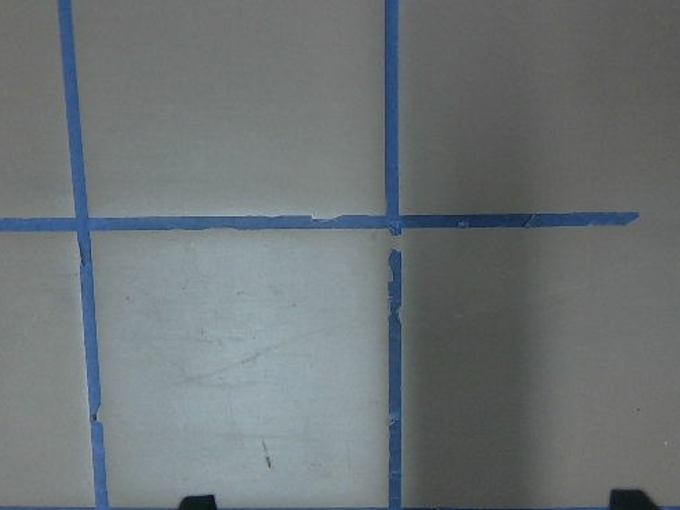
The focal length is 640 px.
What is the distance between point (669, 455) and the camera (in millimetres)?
501

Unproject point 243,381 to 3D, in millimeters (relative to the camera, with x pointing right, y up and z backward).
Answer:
(-77, -101, -511)

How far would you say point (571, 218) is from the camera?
48.3 centimetres

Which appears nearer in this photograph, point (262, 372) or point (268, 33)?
point (268, 33)

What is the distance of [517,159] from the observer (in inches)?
18.90

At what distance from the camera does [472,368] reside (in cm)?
50.1

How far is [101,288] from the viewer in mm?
508

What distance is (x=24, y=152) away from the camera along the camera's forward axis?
49.7cm

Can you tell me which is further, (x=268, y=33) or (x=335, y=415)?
(x=335, y=415)

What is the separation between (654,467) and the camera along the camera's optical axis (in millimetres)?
503

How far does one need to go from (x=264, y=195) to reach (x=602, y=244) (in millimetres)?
262

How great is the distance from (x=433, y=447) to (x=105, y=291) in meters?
0.289

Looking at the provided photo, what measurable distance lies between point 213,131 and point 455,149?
184mm

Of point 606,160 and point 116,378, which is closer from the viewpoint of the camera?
point 606,160

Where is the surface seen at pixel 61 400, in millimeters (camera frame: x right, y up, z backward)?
(-225, -118, -520)

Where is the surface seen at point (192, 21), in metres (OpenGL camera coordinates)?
(-0.109, 0.173, -0.480)

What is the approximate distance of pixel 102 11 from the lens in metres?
0.482

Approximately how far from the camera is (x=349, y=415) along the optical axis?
0.510m

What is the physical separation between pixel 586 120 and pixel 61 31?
0.397 meters

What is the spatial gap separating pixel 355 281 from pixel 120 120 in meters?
0.216

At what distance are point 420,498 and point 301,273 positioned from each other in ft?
0.684
